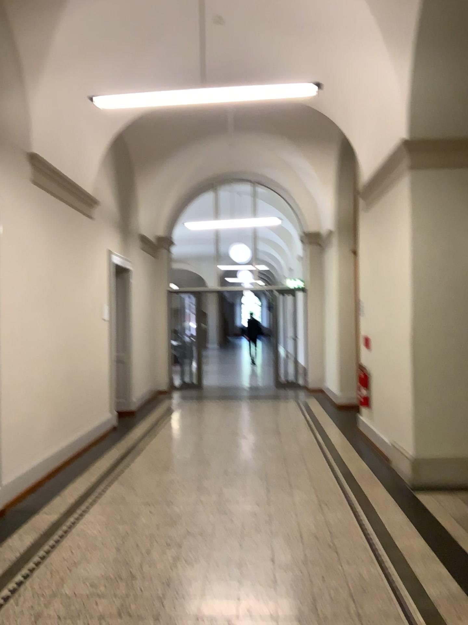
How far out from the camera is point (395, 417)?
499cm

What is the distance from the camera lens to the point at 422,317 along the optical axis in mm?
4590

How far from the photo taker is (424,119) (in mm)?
4594

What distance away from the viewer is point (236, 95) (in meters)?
3.40

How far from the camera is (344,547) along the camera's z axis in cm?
338

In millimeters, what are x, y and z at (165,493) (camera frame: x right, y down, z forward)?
(-589, 1549, 4445)

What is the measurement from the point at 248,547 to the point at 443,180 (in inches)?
136

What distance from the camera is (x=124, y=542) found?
3.49 metres

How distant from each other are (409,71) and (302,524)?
3.86 m

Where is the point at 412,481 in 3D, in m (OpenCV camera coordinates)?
(1.54, 1.48, 4.55)

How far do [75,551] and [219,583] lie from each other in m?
1.03

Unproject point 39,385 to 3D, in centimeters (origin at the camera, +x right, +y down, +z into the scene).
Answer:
(-181, 69, 483)

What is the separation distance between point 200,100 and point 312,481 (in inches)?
131

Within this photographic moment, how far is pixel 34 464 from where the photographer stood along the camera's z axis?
15.1 ft

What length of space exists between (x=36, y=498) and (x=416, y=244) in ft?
12.7

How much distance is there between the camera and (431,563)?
312 centimetres

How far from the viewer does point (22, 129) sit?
4668 mm
